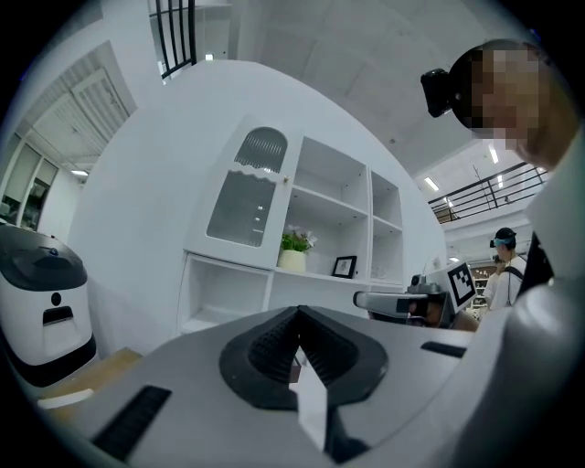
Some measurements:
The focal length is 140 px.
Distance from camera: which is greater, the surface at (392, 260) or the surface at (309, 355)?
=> The surface at (392, 260) is further.
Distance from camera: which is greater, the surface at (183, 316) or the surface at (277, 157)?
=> The surface at (277, 157) is further.
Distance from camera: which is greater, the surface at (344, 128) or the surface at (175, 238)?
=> The surface at (344, 128) is further.
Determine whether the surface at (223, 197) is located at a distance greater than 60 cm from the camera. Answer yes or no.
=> No
